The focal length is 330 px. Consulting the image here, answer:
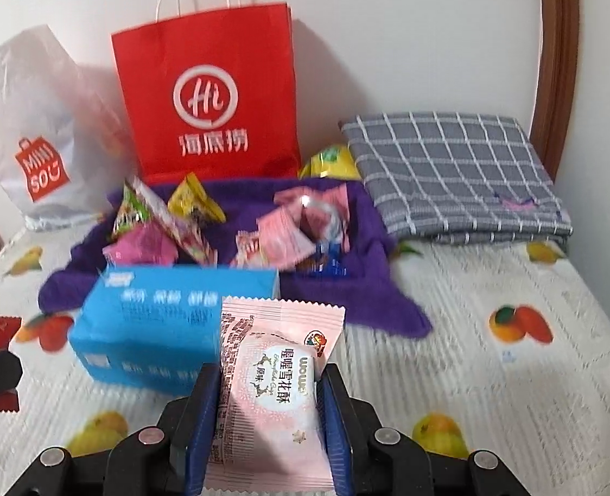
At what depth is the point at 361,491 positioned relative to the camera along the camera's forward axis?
0.059 meters

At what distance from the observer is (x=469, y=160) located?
46.0 cm

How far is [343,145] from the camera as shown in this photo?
1.627ft

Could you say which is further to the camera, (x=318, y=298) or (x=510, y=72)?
(x=510, y=72)

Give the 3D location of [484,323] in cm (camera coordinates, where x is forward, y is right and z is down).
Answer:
(28.0, 17.2, 6.6)

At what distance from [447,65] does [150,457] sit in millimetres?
607

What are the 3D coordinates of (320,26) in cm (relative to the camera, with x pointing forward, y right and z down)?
(43.3, 3.3, -34.2)

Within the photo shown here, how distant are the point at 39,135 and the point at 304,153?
0.415m

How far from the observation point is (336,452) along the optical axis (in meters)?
0.078

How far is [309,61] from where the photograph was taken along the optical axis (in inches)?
18.37

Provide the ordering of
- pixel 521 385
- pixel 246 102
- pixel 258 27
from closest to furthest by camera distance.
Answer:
1. pixel 521 385
2. pixel 258 27
3. pixel 246 102

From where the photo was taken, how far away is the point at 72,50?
39.8 centimetres

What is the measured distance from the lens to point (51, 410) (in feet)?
0.638

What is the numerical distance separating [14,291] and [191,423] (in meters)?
0.425

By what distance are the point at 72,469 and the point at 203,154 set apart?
1.409ft

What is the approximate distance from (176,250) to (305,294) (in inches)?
5.55

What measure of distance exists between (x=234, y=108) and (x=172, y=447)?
15.89 inches

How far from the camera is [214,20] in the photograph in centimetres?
32.6

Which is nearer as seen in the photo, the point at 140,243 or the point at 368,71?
the point at 140,243

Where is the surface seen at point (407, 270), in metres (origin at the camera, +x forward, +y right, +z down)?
(0.341, 0.109, 0.022)

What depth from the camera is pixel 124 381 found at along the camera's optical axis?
0.718 feet

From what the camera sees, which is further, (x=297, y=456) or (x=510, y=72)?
(x=510, y=72)

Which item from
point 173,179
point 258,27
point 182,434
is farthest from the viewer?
point 173,179
